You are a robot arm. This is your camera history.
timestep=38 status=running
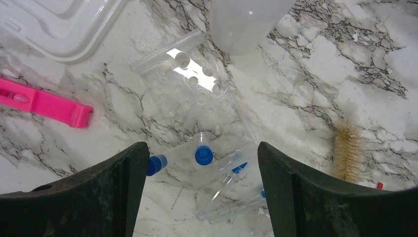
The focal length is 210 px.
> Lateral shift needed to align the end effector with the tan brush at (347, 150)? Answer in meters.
0.150 right
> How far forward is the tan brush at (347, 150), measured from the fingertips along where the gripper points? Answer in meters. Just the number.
0.036
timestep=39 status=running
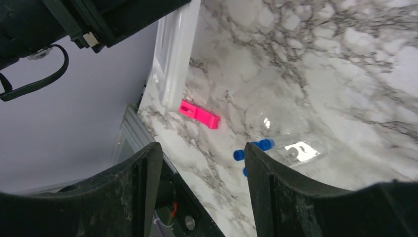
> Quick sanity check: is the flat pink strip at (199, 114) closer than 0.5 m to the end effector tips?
Yes
